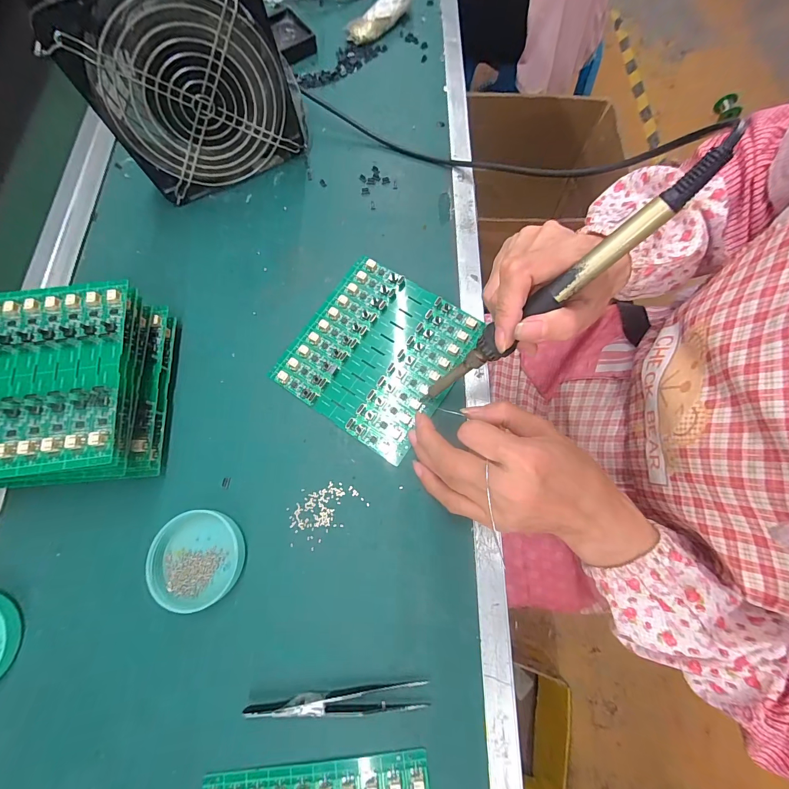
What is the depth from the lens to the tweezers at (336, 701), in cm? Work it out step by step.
Edges: (244, 707), (421, 687)
Actual span across the line of sight ≈ 11.4 cm
Span in pixels = √((421 - 244)² + (707 - 687)²) = 178 px
Focal length ≈ 350 px
Distance from the camera = focal length · actual span / span in pixels = 350 · 11.4 / 178 = 22.4 cm
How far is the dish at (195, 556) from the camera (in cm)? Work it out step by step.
Edges: (196, 509), (196, 613)
Actual span across the line of sight ≈ 7.4 cm
Span in pixels = 613 - 509 = 104 px
Distance from the camera = focal length · actual span / span in pixels = 350 · 7.4 / 104 = 24.9 cm
